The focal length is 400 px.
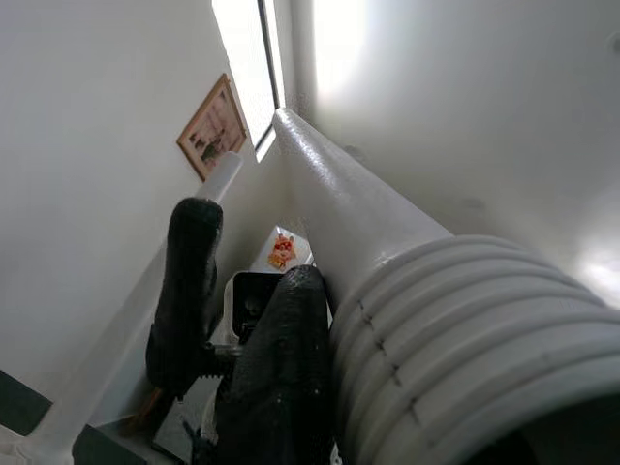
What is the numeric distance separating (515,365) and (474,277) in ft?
0.069

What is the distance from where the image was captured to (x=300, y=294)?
0.274ft

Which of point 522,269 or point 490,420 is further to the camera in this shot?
point 522,269

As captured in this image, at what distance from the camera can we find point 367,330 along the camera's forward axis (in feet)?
0.248

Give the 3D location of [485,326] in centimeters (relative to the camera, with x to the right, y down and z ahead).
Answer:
(3.0, 1.6, 6.8)

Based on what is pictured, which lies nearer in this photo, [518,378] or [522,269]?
[518,378]

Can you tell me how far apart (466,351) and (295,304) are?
0.033m

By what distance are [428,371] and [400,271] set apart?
0.77 inches

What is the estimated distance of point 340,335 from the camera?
0.250ft

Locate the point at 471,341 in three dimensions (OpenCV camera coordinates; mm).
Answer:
(26, 18, 66)

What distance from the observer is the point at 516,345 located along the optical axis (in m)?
0.063

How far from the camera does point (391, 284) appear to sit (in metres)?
0.077

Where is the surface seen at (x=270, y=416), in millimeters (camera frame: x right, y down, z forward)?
(-7, 31, 65)

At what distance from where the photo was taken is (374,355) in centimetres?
7.3

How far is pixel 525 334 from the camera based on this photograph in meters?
0.065

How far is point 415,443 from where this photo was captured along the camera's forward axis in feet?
0.201

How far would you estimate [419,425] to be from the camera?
6.1 cm

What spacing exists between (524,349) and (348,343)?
0.099 feet

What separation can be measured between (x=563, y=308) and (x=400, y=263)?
0.028 metres

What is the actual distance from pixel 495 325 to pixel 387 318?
0.019 m
